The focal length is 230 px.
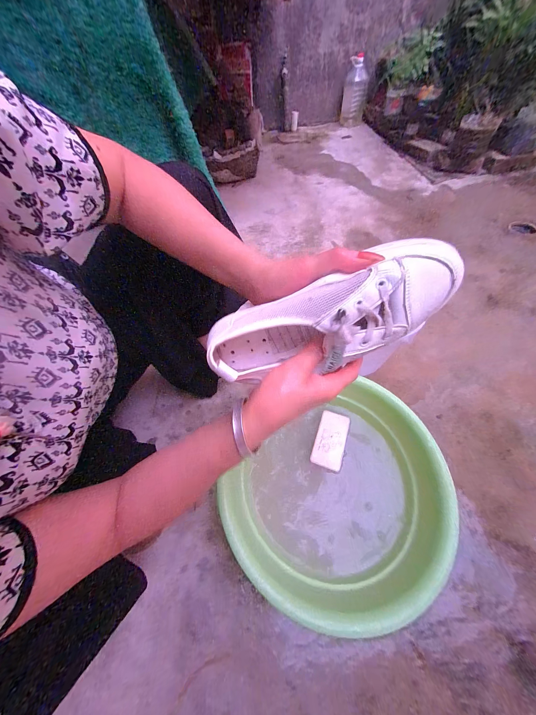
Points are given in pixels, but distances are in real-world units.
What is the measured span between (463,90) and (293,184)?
3.580ft

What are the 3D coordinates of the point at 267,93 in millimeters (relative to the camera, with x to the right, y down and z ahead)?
(-5, -2145, 1859)

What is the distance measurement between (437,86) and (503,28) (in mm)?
276

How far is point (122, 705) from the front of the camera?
33.8cm

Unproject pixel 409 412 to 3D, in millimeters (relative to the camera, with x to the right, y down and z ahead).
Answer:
(266, 103, 431)

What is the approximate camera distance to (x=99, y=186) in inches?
7.88

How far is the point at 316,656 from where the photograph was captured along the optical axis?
0.36 m

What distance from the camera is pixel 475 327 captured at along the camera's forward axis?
738 mm

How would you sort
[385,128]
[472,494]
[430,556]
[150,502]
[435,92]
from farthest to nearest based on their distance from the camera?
[385,128], [435,92], [472,494], [430,556], [150,502]

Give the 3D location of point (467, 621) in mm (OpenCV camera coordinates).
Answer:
(328, 435, 376)

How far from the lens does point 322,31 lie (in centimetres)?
155.5

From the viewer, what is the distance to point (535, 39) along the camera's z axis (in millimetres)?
1132

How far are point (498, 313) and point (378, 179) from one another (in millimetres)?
1085

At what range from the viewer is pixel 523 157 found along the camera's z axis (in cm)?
118.5

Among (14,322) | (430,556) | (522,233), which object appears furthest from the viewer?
(522,233)

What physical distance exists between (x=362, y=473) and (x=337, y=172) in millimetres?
1631

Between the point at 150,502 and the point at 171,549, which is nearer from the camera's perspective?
the point at 150,502

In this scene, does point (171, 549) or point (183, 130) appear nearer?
point (171, 549)

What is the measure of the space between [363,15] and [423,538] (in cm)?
299.0

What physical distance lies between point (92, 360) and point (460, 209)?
5.341ft

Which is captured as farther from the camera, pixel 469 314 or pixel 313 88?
pixel 313 88

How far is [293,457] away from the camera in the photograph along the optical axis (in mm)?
473

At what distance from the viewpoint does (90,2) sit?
22.06 inches
